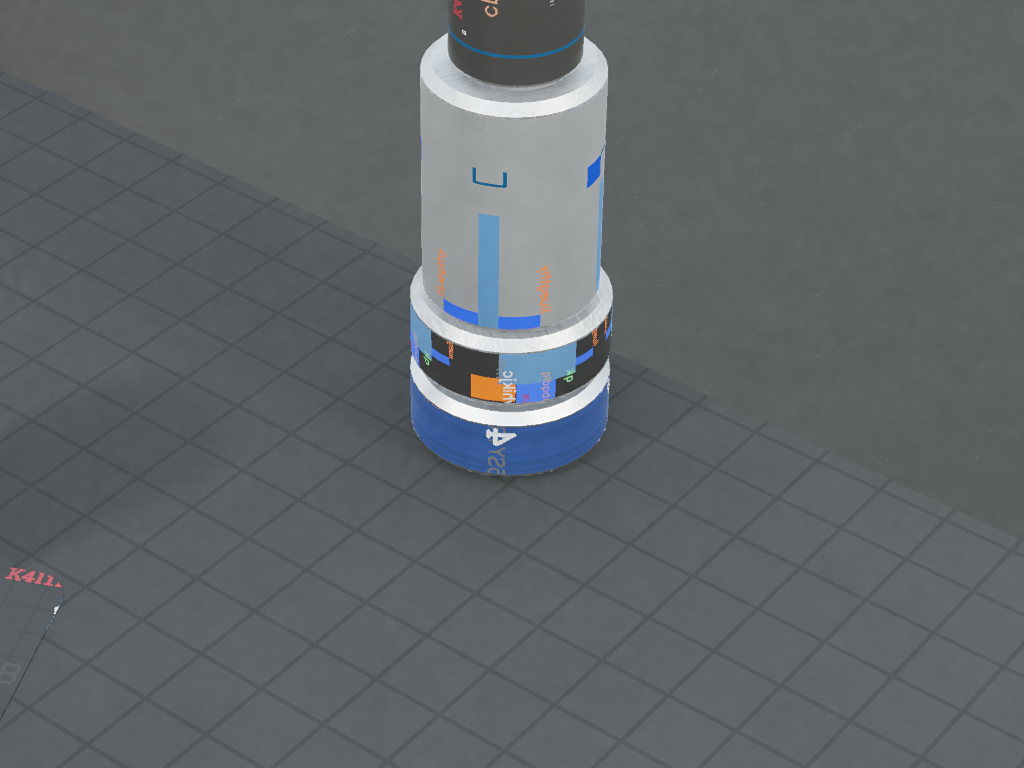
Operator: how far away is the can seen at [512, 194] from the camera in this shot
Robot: Estimated at 105 centimeters.
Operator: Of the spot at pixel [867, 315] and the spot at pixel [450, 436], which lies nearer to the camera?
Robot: The nearer one is the spot at pixel [450, 436].
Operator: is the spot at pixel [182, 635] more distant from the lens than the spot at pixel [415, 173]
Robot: No
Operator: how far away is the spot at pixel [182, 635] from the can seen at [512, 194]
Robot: I'd say 22 centimeters.
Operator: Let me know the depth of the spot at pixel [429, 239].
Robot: Approximately 109 centimeters.
